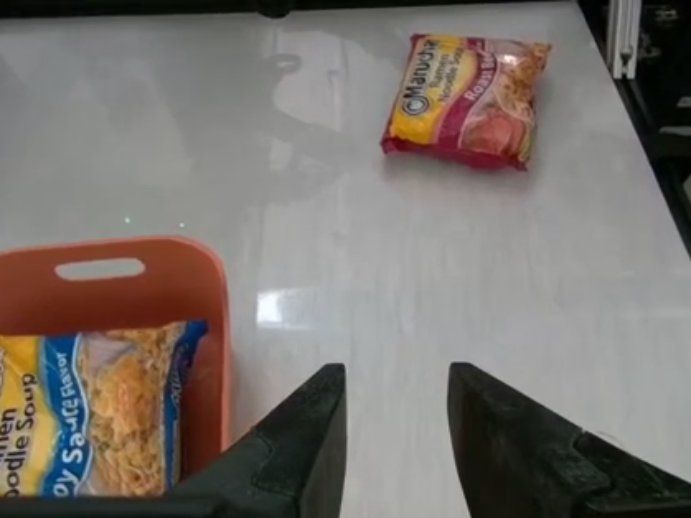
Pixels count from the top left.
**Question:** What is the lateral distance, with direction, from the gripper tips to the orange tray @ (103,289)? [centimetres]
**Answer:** left by 14.8 centimetres

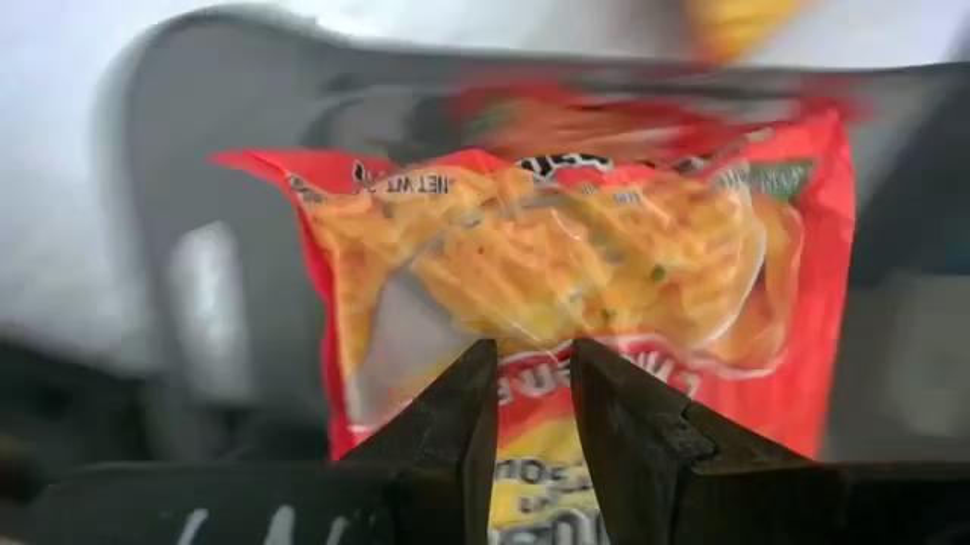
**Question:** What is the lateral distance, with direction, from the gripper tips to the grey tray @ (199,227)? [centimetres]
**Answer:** left by 11.0 centimetres

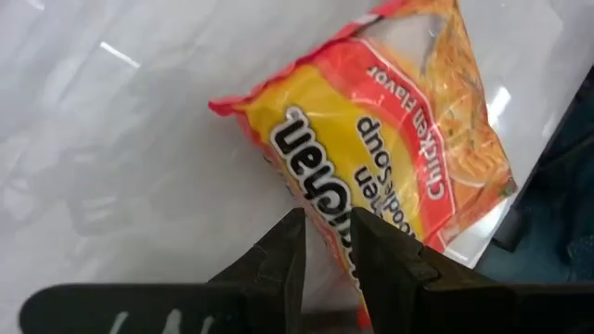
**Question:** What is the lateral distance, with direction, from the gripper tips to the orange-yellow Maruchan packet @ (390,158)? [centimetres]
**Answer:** right by 2.6 centimetres

